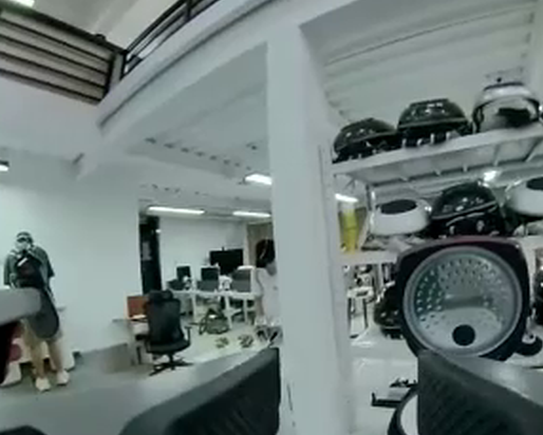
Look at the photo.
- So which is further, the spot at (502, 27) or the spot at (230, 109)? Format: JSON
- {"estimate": "spot at (230, 109)"}
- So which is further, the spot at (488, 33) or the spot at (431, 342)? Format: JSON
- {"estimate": "spot at (488, 33)"}
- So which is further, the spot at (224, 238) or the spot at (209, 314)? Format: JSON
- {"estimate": "spot at (224, 238)"}
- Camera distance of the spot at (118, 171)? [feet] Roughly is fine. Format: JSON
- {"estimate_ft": 14}
